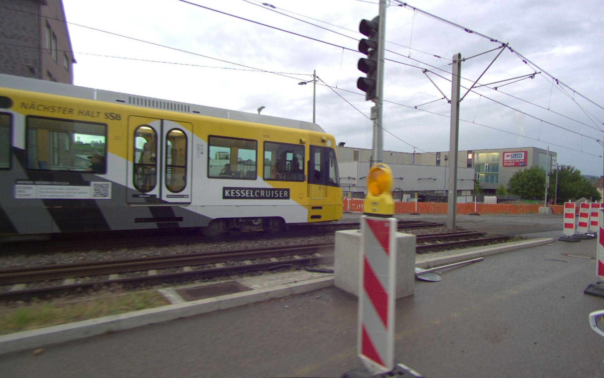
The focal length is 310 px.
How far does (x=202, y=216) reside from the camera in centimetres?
867

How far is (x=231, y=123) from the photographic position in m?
8.99

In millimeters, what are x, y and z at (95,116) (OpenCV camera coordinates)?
(-4907, -1685, 7288)

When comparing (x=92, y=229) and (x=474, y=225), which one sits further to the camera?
(x=474, y=225)

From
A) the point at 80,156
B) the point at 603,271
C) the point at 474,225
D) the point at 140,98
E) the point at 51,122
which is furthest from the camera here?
the point at 474,225

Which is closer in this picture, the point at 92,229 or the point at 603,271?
the point at 603,271

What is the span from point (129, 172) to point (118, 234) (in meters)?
1.67

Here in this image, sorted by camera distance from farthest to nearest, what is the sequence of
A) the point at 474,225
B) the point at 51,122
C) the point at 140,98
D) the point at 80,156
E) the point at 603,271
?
the point at 474,225
the point at 51,122
the point at 140,98
the point at 80,156
the point at 603,271

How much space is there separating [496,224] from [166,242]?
13.8 meters

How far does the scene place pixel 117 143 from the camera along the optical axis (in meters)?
7.54

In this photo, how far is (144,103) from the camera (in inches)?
309

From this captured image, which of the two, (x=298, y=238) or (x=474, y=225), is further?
(x=474, y=225)

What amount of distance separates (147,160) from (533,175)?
84.4 m

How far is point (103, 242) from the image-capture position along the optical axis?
7.79 meters

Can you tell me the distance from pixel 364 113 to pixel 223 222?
6.12m

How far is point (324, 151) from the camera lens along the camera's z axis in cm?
1074

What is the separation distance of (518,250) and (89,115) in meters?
11.0

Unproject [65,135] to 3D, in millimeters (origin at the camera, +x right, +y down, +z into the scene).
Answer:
(-5406, -1215, 7010)

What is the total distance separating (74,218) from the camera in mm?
7160

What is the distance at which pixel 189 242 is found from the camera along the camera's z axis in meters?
8.14

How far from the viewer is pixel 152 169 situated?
7.89m

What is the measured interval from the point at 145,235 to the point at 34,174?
8.99 feet

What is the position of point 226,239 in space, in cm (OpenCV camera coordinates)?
(-218, 129, 873)
